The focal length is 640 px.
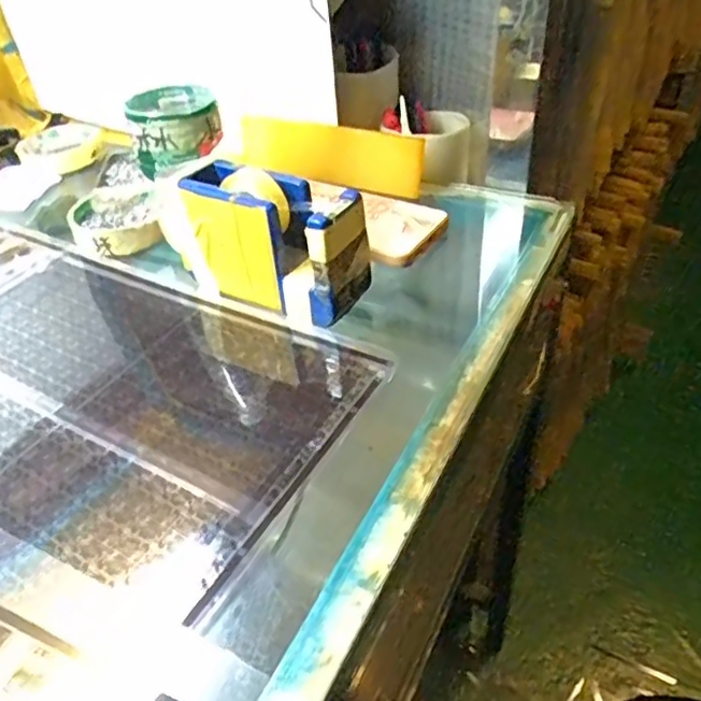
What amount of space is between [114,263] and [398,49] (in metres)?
0.338

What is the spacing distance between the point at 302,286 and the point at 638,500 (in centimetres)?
108.3

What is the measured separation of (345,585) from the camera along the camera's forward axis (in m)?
0.283

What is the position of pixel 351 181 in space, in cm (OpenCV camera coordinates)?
(0.0, -15.1, 56.9)

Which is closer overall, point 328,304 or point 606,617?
point 328,304

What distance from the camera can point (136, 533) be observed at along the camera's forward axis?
0.995 ft

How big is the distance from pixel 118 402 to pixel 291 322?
12.2 centimetres

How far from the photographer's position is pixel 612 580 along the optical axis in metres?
1.080

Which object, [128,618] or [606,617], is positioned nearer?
[128,618]

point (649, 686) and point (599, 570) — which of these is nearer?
point (649, 686)

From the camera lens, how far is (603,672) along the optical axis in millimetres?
984

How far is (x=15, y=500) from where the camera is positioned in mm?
324

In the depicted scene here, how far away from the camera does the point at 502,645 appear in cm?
101.3

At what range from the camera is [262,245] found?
40.3cm

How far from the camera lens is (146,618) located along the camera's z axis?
0.270 m

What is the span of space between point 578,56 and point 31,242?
517mm

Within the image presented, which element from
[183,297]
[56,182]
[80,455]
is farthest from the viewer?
[56,182]

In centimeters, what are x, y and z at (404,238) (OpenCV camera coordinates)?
(4.1, -8.5, 48.4)

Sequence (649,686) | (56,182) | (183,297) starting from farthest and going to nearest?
(649,686) > (56,182) > (183,297)

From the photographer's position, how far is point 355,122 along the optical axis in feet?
1.912

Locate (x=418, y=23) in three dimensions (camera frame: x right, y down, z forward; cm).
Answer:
(6.3, -30.2, 58.7)

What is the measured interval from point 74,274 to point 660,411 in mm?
1290

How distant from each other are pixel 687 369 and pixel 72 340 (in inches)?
54.31
